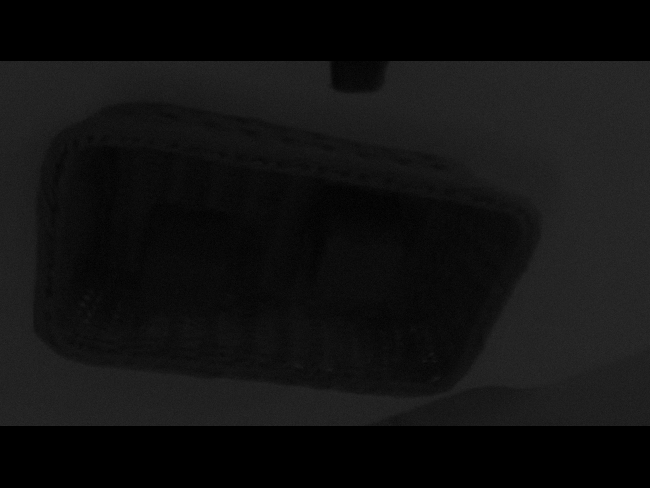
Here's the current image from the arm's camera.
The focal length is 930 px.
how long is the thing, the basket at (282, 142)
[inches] 11.6
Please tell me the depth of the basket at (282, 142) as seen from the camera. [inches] 22.2
